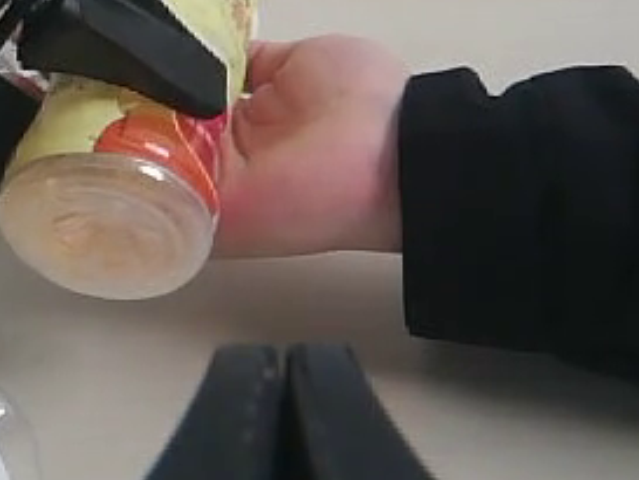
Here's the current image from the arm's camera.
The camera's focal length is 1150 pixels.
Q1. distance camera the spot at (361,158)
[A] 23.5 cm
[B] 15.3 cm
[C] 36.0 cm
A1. C

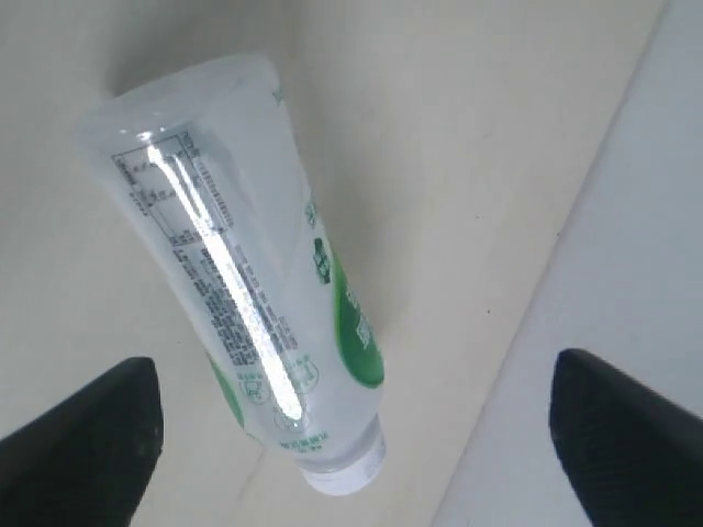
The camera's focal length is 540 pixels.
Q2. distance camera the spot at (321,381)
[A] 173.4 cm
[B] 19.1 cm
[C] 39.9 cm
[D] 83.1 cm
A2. B

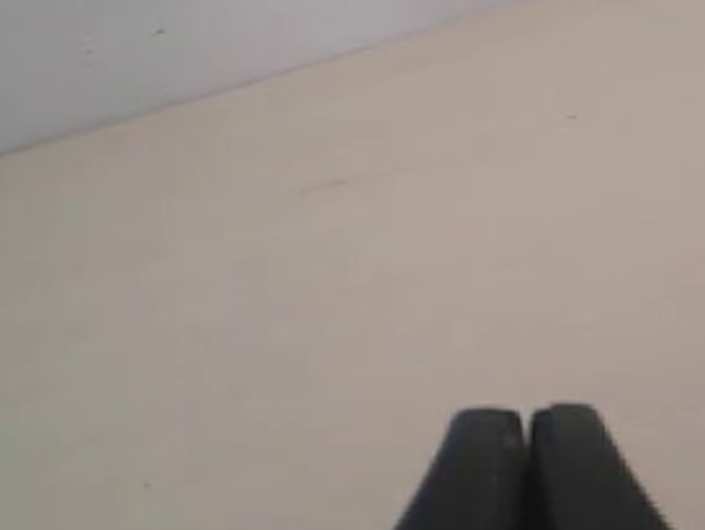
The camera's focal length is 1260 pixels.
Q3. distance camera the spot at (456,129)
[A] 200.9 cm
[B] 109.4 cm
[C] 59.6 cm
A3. C

